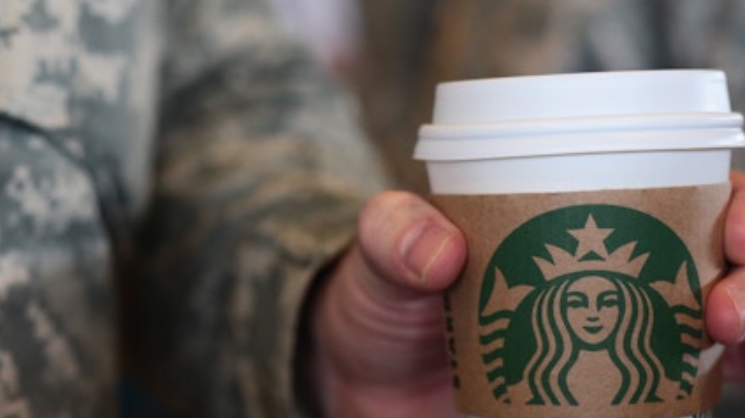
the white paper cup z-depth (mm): 560
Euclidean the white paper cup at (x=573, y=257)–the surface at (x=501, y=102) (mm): 48
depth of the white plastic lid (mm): 560
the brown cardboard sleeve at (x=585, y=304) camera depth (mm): 560
